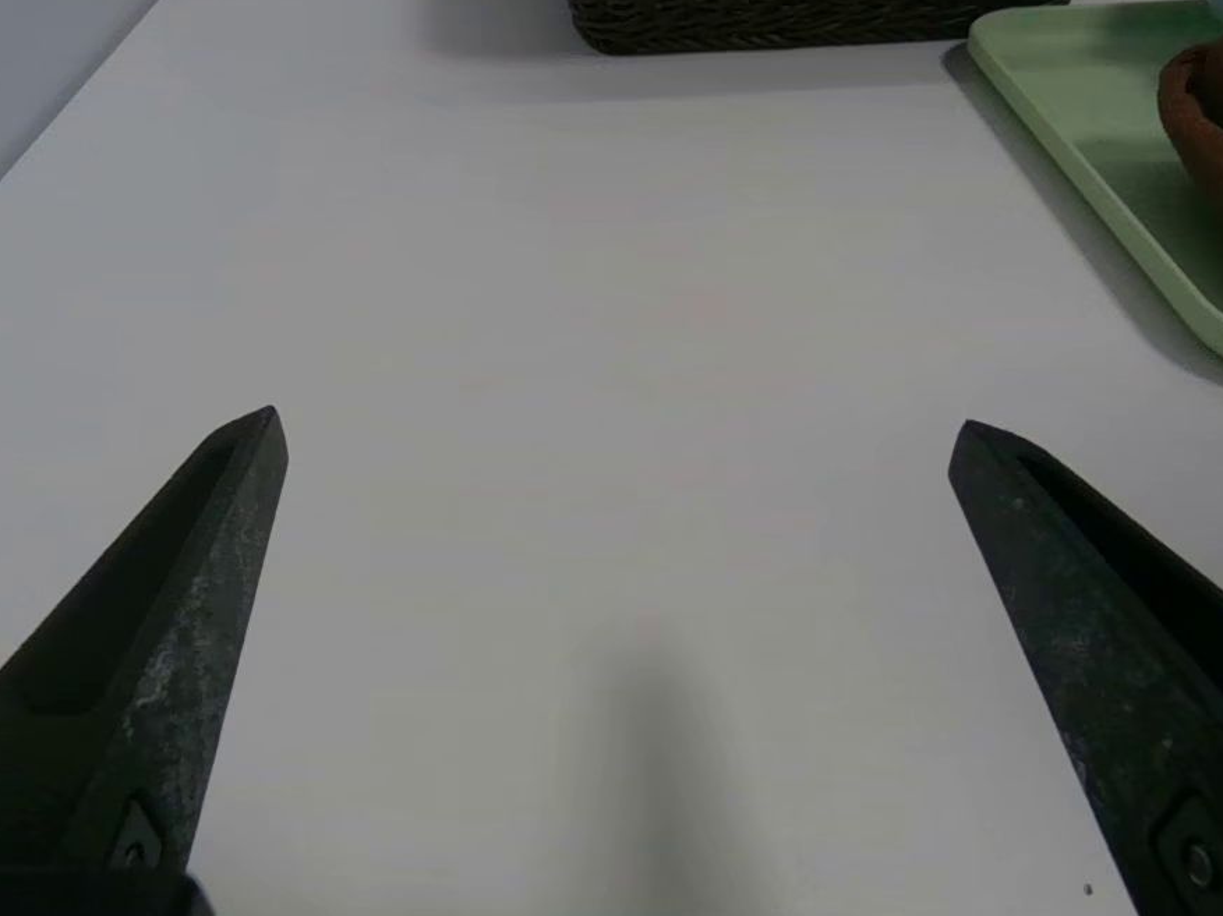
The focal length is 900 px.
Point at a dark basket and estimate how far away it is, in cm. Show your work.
Position in the image: (650, 4)
Opposite edges: (571, 7), (1006, 7)
Apparent span = 1006 - 571 = 435 px
Actual span: about 20.3 cm
Depth = focal length * actual span / apparent span = 900 * 20.3 / 435 = 42.0 cm
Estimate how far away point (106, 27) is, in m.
0.487
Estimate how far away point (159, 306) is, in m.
0.306
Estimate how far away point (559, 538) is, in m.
0.223
